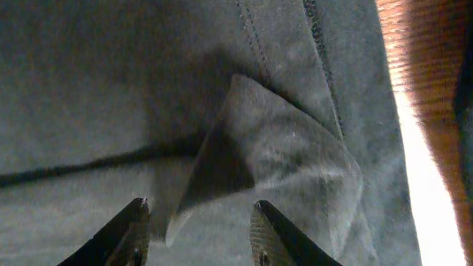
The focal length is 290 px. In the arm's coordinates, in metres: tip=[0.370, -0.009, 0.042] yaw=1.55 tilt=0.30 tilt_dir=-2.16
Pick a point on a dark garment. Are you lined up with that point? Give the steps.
Dark garment: at (183, 65)
Going straight down, the gripper lands at: (225, 154)
Offset right in the picture ≈ -0.021 m
Offset up in the picture ≈ 0.043 m
Picture right, in the arm's axes = (cos(yaw), sin(yaw)) = (cos(1.55), sin(1.55)) = (0.021, 1.000)
Picture up, in the arm's axes = (-sin(yaw), cos(yaw)) = (-1.000, 0.021)
Move = offset right * picture right + offset up * picture up = -0.021 * (0.021, 1.000) + 0.043 * (-1.000, 0.021) = (-0.043, -0.020) m
Target = tip + move = (0.370, -0.009) + (-0.043, -0.020) = (0.327, -0.029) m
Distance to move = sqrt((-0.043)^2 + (-0.020)^2) = 0.047 m
Lined up (within 0.02 m)? 0.047 >= 0.02, so no
